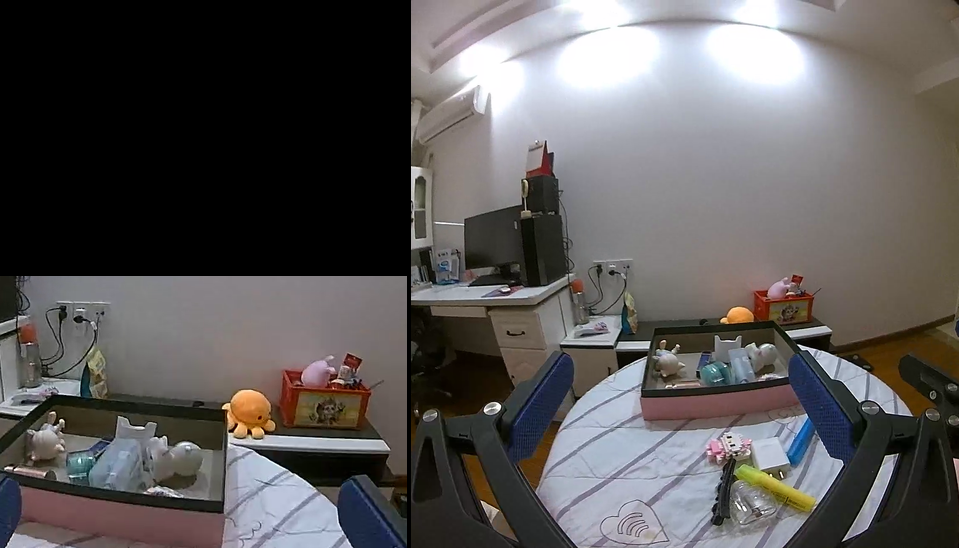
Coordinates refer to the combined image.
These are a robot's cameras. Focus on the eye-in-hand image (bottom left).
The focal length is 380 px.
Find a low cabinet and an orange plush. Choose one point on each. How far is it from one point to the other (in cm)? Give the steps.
Low cabinet: pixel (321, 441), depth ≈ 122.4 cm
Orange plush: pixel (247, 408), depth ≈ 126.8 cm
Offset across the image ≈ 28.1 cm
Depth offset = 126.8 - 122.4 = 4.4 cm
Total distance = √(offset across the image² + depth offset²) = √(28.1² + 4.4²) = 28.4 cm
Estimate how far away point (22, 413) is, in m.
1.285
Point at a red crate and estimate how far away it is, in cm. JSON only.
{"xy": [323, 403], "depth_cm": 131.0}
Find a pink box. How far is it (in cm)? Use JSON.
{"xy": [124, 517], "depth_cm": 34.9}
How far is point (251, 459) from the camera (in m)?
0.515
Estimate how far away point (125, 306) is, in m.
1.512
